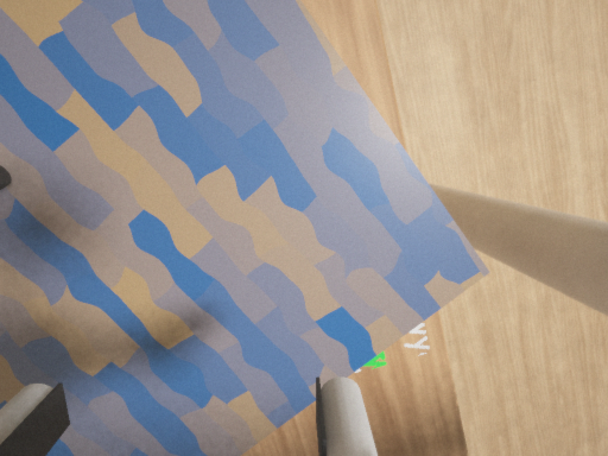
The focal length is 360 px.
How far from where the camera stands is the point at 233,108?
211mm

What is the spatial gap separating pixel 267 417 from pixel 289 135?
0.20m

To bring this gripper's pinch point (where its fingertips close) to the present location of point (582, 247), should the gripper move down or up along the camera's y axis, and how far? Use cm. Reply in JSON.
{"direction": "up", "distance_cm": 3.7}

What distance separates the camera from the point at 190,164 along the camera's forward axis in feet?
0.71

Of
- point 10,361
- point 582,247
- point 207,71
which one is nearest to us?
point 207,71

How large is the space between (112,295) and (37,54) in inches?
5.71

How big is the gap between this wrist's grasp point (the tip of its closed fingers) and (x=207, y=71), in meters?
0.17

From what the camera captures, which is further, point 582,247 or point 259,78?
point 582,247

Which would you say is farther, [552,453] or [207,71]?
[552,453]

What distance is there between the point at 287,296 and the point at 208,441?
0.12m

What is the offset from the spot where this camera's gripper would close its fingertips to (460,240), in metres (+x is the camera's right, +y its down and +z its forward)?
(0.140, -0.048, 0.120)

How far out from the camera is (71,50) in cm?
19.9

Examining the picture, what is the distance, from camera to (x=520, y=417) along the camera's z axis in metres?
1.23

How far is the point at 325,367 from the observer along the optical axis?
25.1cm

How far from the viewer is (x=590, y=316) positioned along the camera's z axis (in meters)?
1.16

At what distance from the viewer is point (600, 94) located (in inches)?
39.87

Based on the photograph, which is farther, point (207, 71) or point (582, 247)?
point (582, 247)

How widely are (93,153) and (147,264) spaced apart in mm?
73

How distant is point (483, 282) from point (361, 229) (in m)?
1.04

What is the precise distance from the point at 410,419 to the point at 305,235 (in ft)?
0.53

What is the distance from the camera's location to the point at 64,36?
197mm

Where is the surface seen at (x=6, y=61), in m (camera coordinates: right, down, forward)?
(-0.164, -0.092, 0.198)

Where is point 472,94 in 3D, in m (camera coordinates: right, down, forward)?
(0.464, -0.369, 0.989)

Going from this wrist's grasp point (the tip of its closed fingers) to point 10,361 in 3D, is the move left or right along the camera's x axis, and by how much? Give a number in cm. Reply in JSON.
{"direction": "left", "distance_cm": 15.6}

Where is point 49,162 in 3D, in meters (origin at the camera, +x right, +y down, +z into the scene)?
(-0.150, -0.039, 0.210)

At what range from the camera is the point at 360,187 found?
226mm

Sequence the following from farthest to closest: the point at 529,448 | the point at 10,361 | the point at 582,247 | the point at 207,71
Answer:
the point at 529,448 → the point at 582,247 → the point at 10,361 → the point at 207,71
